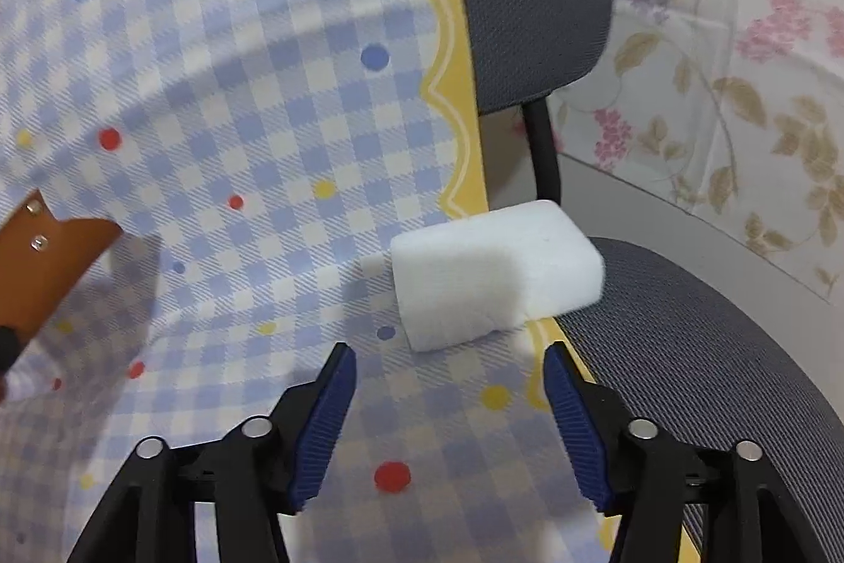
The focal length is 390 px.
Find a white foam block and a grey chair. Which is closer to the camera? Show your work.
White foam block: at (494, 272), depth ~ 19.4 cm
Grey chair: at (727, 360), depth ~ 14.9 cm
Depths: 14.9 < 19.4
Closer to the camera: grey chair
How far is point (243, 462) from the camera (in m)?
0.062
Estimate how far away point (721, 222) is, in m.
0.299
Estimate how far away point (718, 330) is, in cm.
16.3
